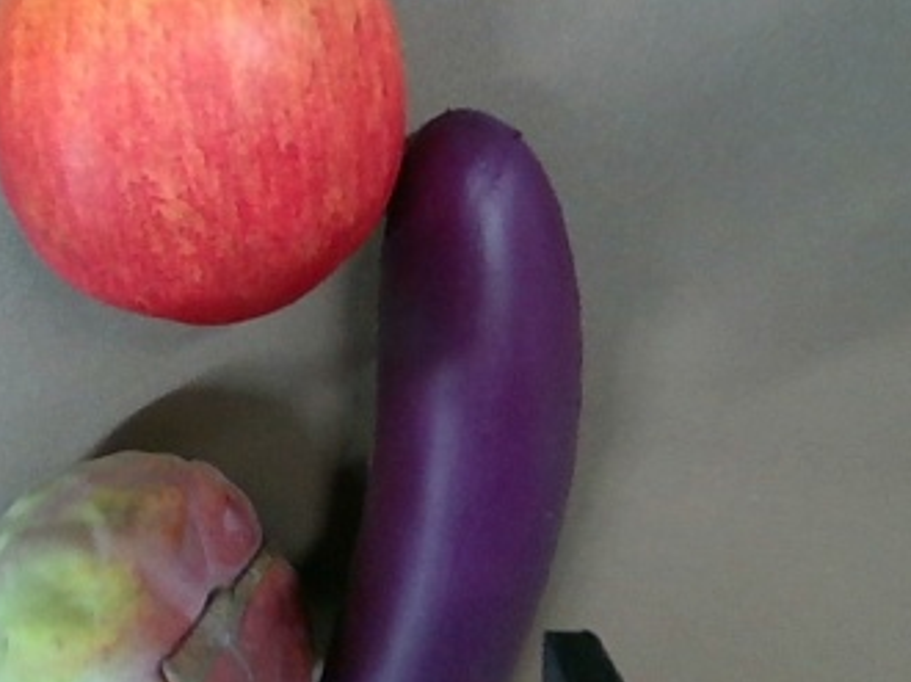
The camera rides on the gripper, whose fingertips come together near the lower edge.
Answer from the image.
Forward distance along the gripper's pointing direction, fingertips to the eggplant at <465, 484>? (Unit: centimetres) roughly 3.6 centimetres
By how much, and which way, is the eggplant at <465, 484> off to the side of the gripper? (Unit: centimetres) right 4.2 centimetres
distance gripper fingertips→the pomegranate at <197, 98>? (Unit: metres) roughly 0.085 metres
